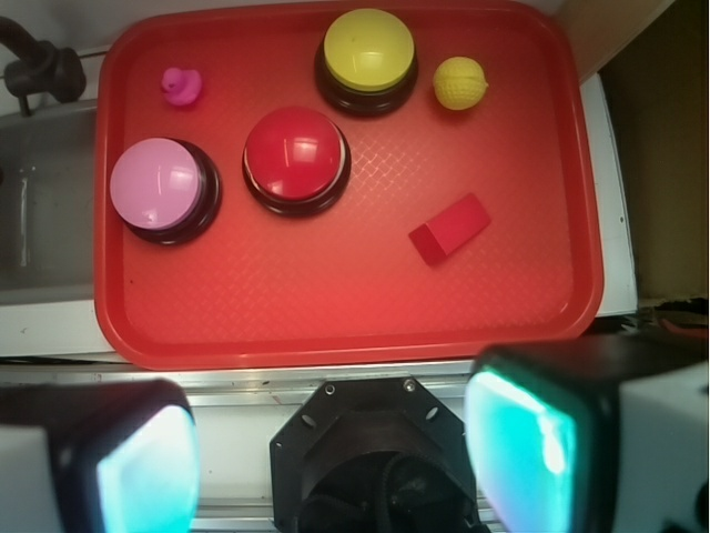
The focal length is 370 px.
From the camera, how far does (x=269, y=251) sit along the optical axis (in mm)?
298

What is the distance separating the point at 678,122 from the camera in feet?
0.85

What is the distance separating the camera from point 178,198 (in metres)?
0.27

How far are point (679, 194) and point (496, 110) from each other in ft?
0.54

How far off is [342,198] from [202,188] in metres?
0.11

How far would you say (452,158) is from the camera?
0.31 metres

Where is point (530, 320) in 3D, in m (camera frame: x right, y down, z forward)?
(0.162, 0.041, 0.300)

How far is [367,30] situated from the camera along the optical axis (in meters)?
0.28

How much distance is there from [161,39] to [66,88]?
0.302ft

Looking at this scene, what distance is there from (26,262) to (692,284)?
55.5 cm

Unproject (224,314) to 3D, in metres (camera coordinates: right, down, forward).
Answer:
(-0.091, 0.035, 0.294)

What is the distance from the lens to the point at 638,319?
0.31 metres

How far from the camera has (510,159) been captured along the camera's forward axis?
0.31 metres

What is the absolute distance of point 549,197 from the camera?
12.12 inches

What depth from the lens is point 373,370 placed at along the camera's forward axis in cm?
28.3

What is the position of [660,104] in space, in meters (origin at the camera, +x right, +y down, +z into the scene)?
(0.267, -0.138, 0.271)

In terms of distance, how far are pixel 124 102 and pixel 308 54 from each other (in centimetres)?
16.5

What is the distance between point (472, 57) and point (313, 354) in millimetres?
291
